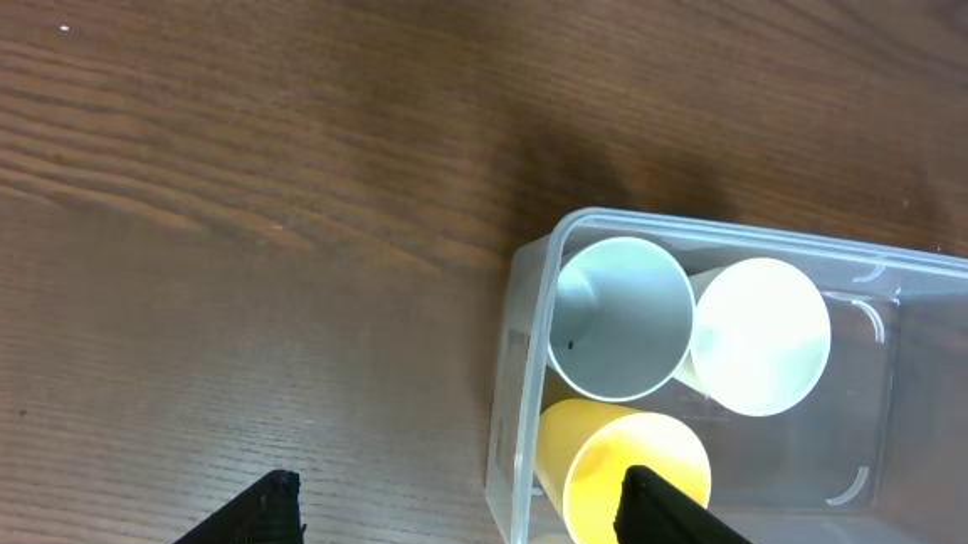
How far are the fingers' ends from the container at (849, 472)?
roughly 42.5 centimeters
Along the approach direction, how far is the white cup at (624, 296) past the fingertips?
roughly 21.0 centimeters
How far must the arm move sideways so the gripper is aligned with the white cup at (624, 296)?
right: 10.0 centimeters
